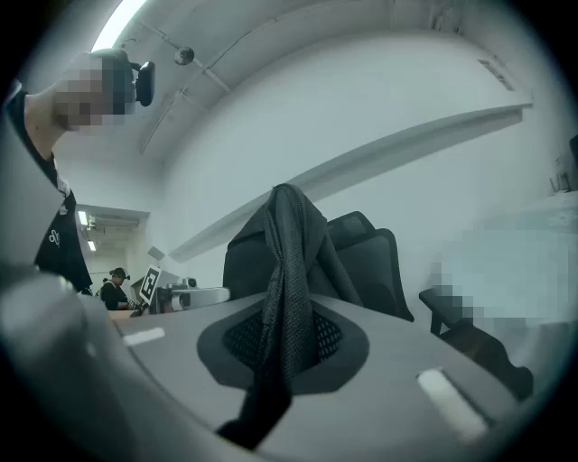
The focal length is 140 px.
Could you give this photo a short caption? A fisheye view of a white-walled room with dark draped fabric, black seating and a person wearing a headset.
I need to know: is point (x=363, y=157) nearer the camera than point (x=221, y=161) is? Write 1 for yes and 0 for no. 1
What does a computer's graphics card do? A graphics card processes and produces the images that a computer shows on its screen.
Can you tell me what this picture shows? It shows a wide, round-edged view of an indoor workspace with a dark cloth hanging in the centre, black office seating behind it, a person with head-mounted gear on the left and another person farther back.
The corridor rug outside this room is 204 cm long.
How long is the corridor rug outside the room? The corridor rug is 204 cm long.
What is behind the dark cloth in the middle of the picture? A black office chair is behind the dark cloth.
